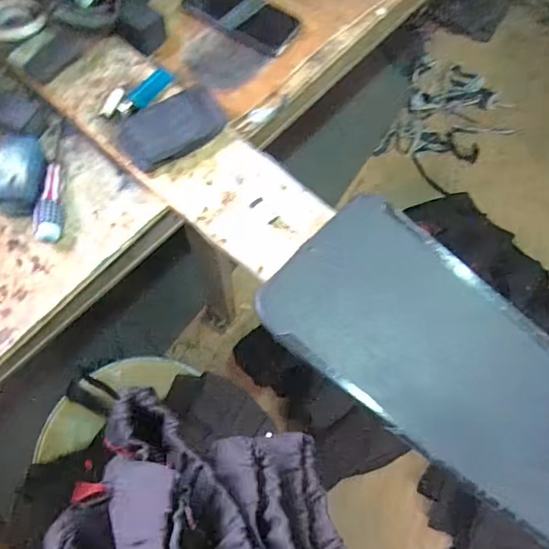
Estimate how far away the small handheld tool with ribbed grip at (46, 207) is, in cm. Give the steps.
Opposite edges: (49, 163), (49, 243)
True size: about 9.5 cm
Size in pixels = 243 - 163 = 80 px
Focal length: about 480 px
Depth = focal length * true size / size in pixels = 480 * 9.5 / 80 = 57.0 cm
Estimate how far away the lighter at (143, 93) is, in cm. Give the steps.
Opposite edges: (121, 113), (170, 72)
True size: about 8.2 cm
Size in pixels = sqrt((170 - 121)^2 + (113 - 72)^2) = 64 px
Depth = focal length * true size / size in pixels = 480 * 8.2 / 64 = 61.5 cm
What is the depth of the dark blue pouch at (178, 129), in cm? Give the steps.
Opposite edges: (123, 152), (218, 105)
True size: about 12.6 cm
Size in pixels = sqrt((218 - 123)^2 + (152 - 105)^2) = 106 px
Depth = focal length * true size / size in pixels = 480 * 12.6 / 106 = 57.1 cm
